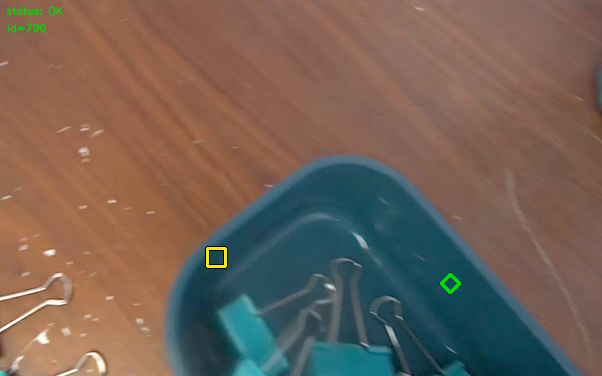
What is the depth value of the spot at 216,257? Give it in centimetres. 22.1 cm
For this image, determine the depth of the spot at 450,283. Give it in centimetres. 25.1 cm
